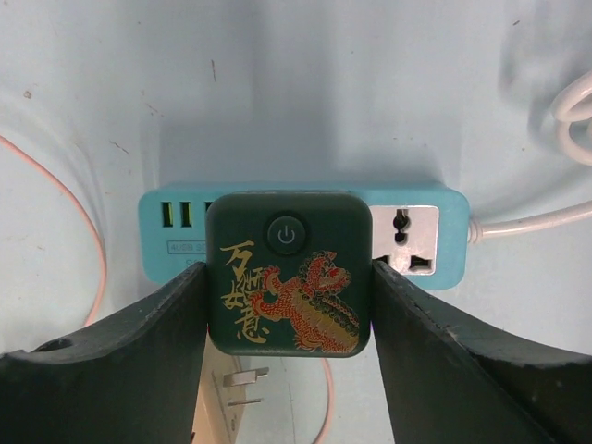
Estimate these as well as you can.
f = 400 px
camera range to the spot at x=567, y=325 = 0.222 m
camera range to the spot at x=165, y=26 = 0.203 m
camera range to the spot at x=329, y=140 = 0.210 m
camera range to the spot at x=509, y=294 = 0.221 m
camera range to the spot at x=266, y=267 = 0.129 m
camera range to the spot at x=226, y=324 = 0.131 m
